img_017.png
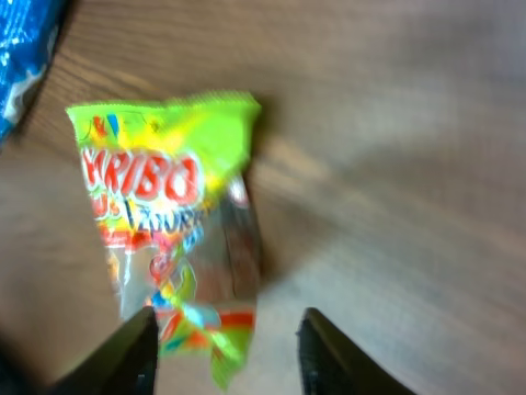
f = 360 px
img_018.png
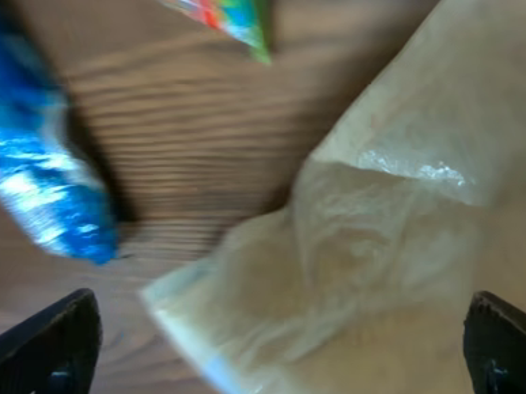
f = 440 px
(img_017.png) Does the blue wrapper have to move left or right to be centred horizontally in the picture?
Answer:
Right
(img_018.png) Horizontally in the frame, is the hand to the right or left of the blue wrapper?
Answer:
Right
